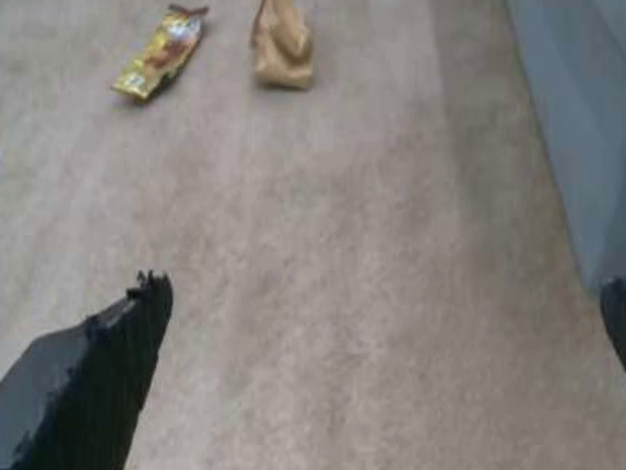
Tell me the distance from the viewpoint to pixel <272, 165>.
0.683 meters.
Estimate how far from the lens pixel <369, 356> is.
0.491 meters.
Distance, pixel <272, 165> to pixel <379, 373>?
0.281 meters.
